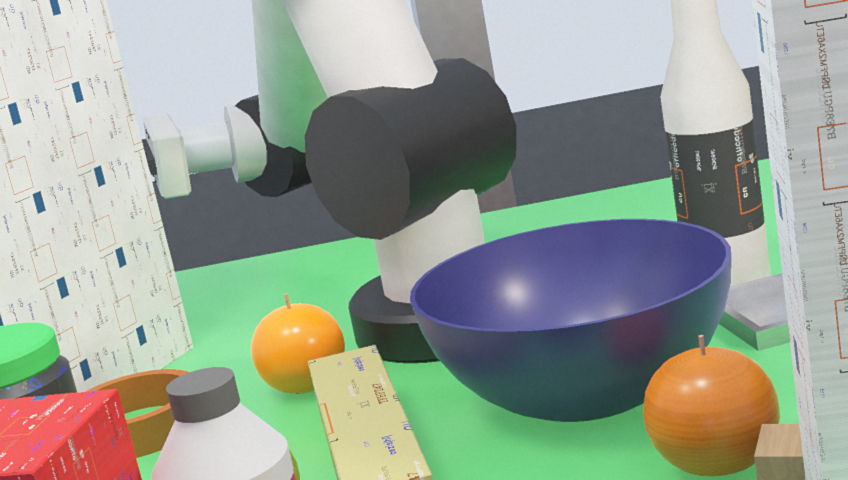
the bowl at column 570, row 293 or the spot at column 759, row 443 nearer to camera
Tell me briefly.
The nearer one is the spot at column 759, row 443.
Which has the larger depth value, the spot at column 115, row 366 or the spot at column 661, row 133? Tell me briefly.
I'd go with the spot at column 661, row 133.
Can you estimate how far the bowl at column 570, row 293 is from the spot at column 275, row 295? Tell me briefly.
Around 0.326 meters, point to point.
Which is further off, the spot at column 275, row 295 or the spot at column 79, row 447? Tell me briefly.
Looks like the spot at column 275, row 295.
